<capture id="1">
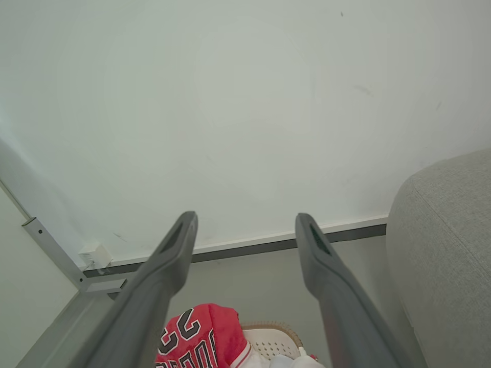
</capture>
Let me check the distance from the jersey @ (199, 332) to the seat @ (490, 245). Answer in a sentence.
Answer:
From the jersey @ (199, 332) to the seat @ (490, 245) it is 18.0 in.
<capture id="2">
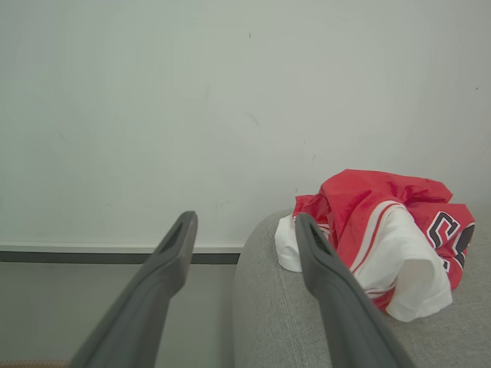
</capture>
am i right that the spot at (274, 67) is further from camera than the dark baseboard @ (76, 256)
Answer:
No.
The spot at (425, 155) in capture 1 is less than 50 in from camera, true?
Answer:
Yes.
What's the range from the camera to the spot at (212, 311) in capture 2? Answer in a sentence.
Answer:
By my estimate, the spot at (212, 311) in capture 2 is 23.5 in from the camera.
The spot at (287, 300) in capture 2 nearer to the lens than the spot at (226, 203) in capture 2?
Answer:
Yes.
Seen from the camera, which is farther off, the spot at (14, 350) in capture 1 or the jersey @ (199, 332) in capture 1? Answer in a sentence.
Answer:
In terms of distance to the camera, between the spot at (14, 350) in capture 1 and the jersey @ (199, 332) in capture 1 the larger belongs to the spot at (14, 350) in capture 1.
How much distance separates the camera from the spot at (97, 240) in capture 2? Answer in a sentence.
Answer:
Seen from the camera, the spot at (97, 240) in capture 2 lies at a depth of 26.8 in.
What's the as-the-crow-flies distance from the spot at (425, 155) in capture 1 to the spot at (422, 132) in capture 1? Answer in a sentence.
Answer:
As the crow flies, the spot at (425, 155) in capture 1 to the spot at (422, 132) in capture 1 is 2.4 in.
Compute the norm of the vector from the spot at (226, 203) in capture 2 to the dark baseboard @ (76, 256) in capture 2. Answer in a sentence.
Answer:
The spot at (226, 203) in capture 2 and the dark baseboard @ (76, 256) in capture 2 sit about 17.9 in from each other.
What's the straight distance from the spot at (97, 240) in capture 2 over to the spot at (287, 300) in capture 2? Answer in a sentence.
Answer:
The spot at (97, 240) in capture 2 and the spot at (287, 300) in capture 2 sit about 24.5 in from each other.
